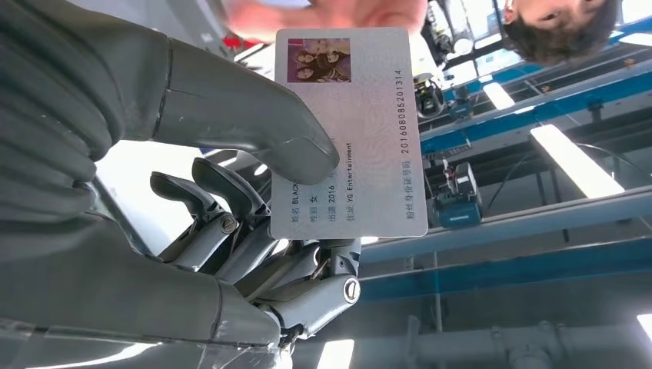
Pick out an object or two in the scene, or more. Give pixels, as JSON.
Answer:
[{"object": "ID card", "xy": [361, 130]}]

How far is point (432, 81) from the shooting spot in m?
2.046

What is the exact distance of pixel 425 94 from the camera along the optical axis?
2096 mm
